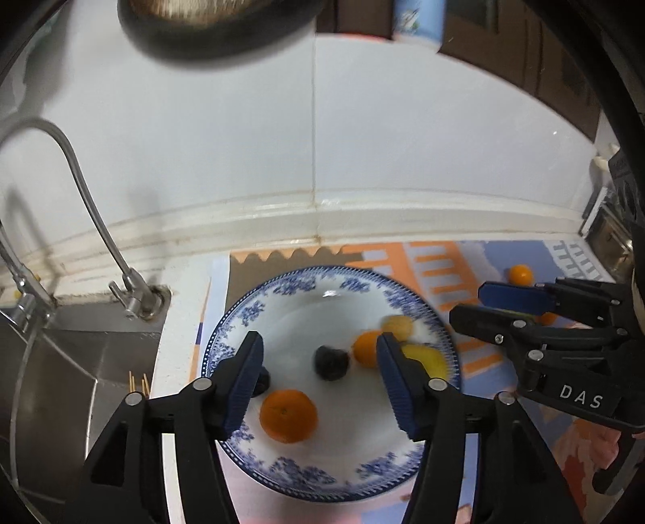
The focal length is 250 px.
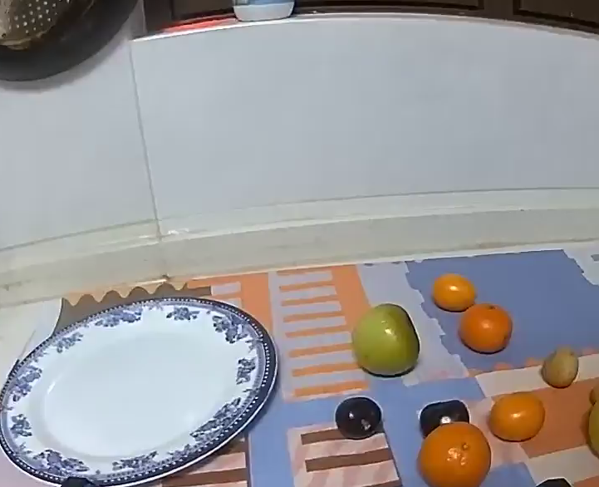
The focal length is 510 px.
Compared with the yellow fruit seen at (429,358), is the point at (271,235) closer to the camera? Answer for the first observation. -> no
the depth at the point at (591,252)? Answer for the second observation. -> 51.2cm
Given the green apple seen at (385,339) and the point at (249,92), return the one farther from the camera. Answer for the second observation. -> the point at (249,92)
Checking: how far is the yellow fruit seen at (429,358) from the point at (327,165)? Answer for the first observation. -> 22.3cm
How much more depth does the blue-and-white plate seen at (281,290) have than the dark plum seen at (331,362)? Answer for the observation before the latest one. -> 6.8cm
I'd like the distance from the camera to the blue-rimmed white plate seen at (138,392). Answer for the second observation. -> 34.9cm
